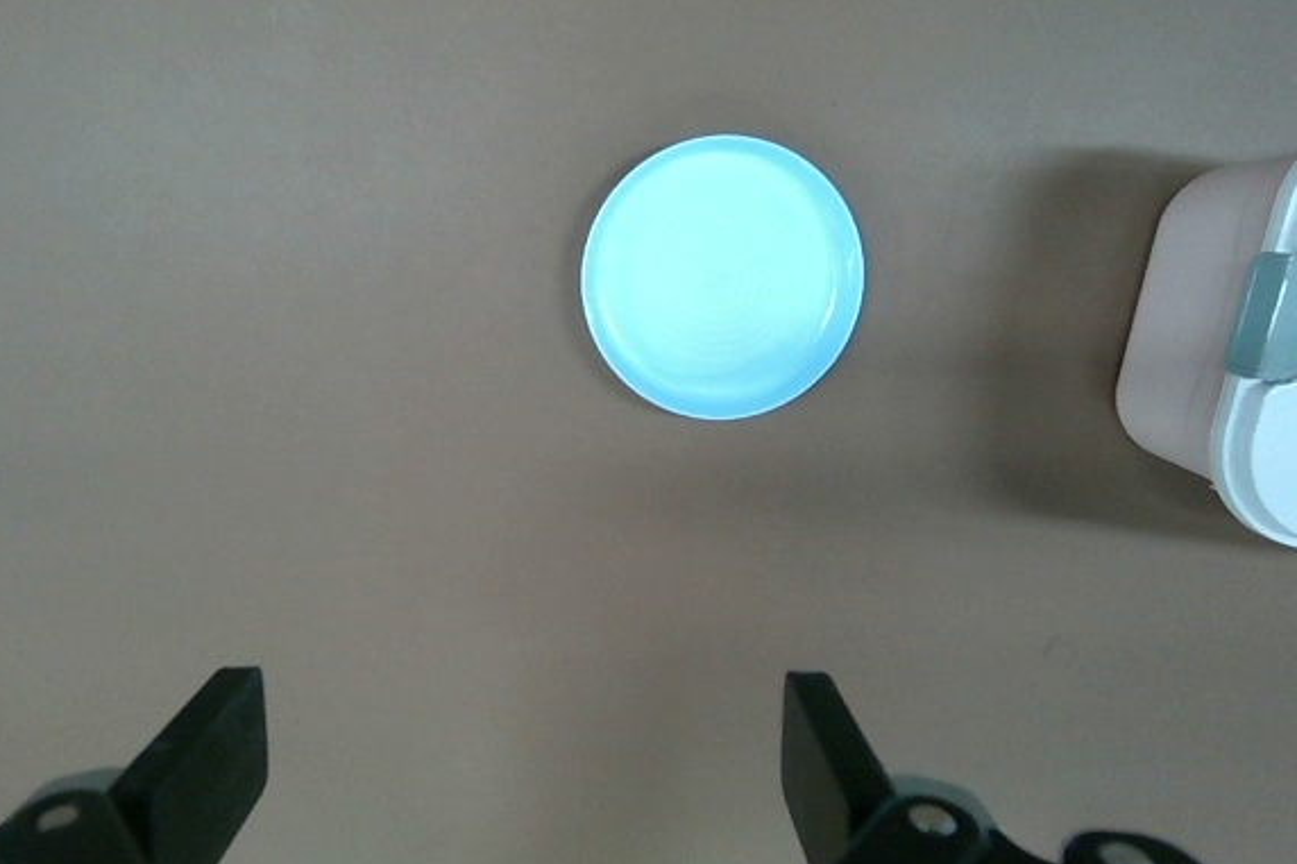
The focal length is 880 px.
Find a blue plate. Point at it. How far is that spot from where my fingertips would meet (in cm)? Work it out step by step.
Where the fingertips would meet: pixel (523, 720), depth: about 16.4 cm
Blue plate: pixel (724, 252), depth: about 58.4 cm
Ahead = object depth - fingertip depth = 58.4 - 16.4 = 42.0 cm
Right of the fingertips: about 10.7 cm
Down from the fingertips: about -15.2 cm
Distance = sqrt(ahead^2 + right^2 + down^2) = sqrt(42.0^2 + 10.7^2 + (-15.2)^2) = 45.9 cm
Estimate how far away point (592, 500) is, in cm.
61.6
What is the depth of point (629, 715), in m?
0.644
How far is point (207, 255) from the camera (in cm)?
58.3
